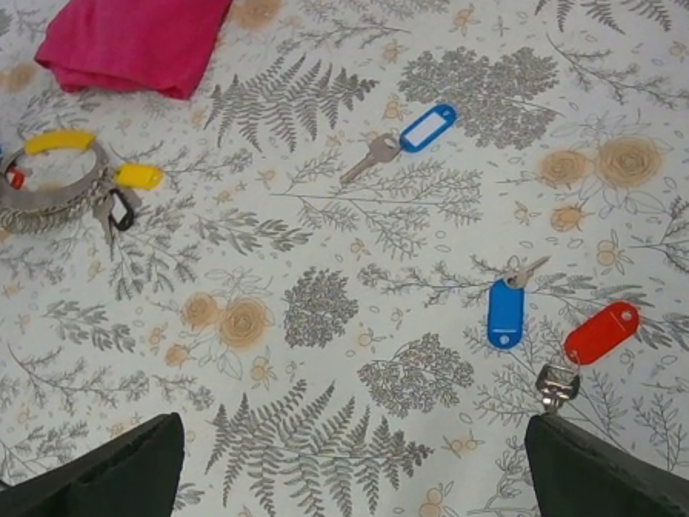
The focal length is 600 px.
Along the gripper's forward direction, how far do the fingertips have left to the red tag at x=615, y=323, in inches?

6.4 inches

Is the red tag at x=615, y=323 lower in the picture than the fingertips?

no

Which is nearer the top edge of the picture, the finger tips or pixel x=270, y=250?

pixel x=270, y=250

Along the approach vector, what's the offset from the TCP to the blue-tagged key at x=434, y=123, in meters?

0.338 meters

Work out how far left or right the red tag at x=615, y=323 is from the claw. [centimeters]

right: 15.4 centimeters

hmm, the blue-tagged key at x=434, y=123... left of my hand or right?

right

